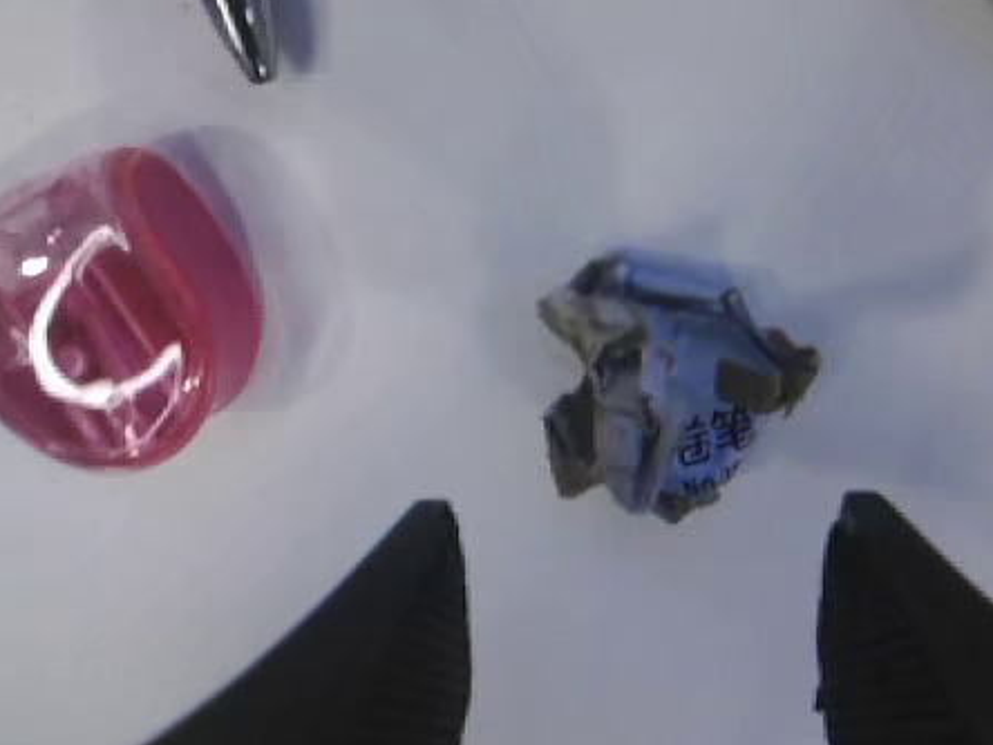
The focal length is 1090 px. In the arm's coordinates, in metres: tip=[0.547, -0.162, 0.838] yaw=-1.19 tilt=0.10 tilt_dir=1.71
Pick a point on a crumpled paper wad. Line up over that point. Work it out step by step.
Crumpled paper wad: at (669, 385)
Going straight down, the gripper lands at: (647, 440)
Gap right in the image ≈ 0.003 m
Gap up in the image ≈ 0.004 m
Image right, in the arm's axes = (cos(yaw), sin(yaw)) = (cos(-1.19), sin(-1.19)) = (0.372, -0.928)
Image up, in the arm's axes = (-sin(yaw), cos(yaw)) = (0.928, 0.372)
Move = gap right × image right + gap up × image up = 0.003 × (0.372, -0.928) + 0.004 × (0.928, 0.372) = (0.005, -0.001) m
Target = tip + move = (0.547, -0.162) + (0.005, -0.001) = (0.552, -0.163) m
Length of the move = √(0.005² + (-0.001)²) = 0.005 m
Lined up already (within 0.02 m)? 0.005 < 0.02, so yes
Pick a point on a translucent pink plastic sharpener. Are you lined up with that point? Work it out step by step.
Translucent pink plastic sharpener: at (95, 329)
Going straight down, the gripper lands at: (647, 440)
Gap right in the image ≈ -0.077 m
Gap up in the image ≈ 0.008 m
Image right, in the arm's axes = (cos(yaw), sin(yaw)) = (cos(-1.19), sin(-1.19)) = (0.372, -0.928)
Image up, in the arm's axes = (-sin(yaw), cos(yaw)) = (0.928, 0.372)
Move = gap right × image right + gap up × image up = -0.077 × (0.372, -0.928) + 0.008 × (0.928, 0.372) = (-0.021, 0.074) m
Target = tip + move = (0.547, -0.162) + (-0.021, 0.074) = (0.526, -0.088) m
Length of the move = √((-0.021)² + 0.074²) = 0.077 m
Lined up (within 0.02 m)? 0.077 ≥ 0.02, so no
